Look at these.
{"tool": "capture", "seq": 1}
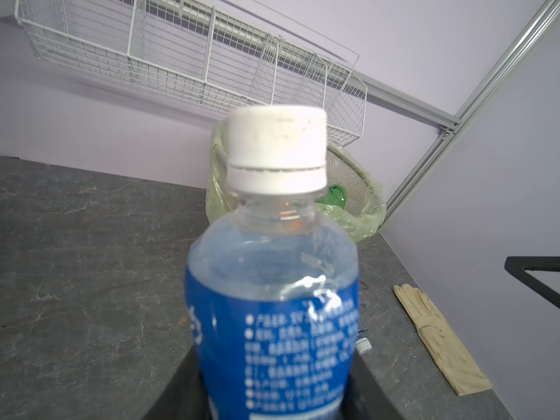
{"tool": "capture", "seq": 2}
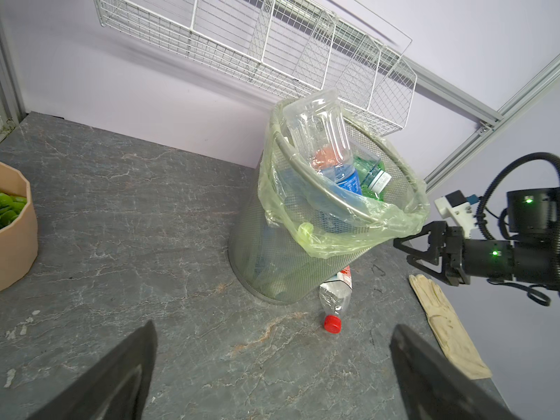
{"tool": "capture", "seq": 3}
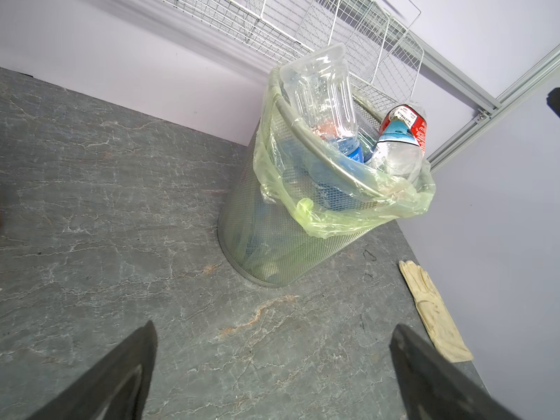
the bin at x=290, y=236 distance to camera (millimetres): 329
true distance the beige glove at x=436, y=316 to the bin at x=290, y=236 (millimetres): 550
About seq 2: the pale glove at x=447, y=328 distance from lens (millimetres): 641
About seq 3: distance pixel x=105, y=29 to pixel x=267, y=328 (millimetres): 596
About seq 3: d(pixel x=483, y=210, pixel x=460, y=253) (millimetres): 132
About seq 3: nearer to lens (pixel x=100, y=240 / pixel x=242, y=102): pixel x=100, y=240
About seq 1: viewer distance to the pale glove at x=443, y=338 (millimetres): 606
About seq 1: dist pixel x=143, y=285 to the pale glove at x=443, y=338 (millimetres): 694
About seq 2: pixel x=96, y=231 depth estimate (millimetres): 398
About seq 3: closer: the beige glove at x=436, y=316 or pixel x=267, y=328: pixel x=267, y=328
